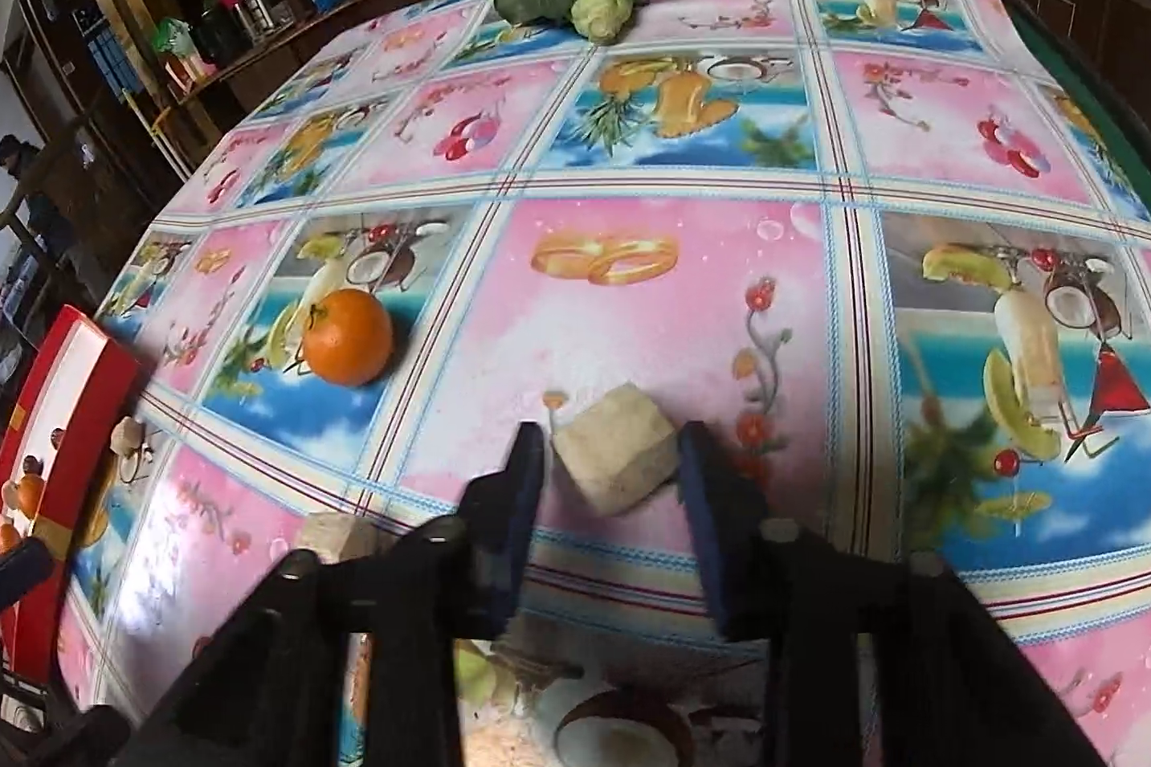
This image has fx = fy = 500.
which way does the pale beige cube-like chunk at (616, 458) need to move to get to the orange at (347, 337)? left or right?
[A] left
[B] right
A
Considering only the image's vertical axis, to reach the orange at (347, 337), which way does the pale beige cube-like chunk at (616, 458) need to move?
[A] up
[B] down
A
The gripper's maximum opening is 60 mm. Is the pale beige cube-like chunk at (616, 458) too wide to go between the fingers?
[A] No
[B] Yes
A
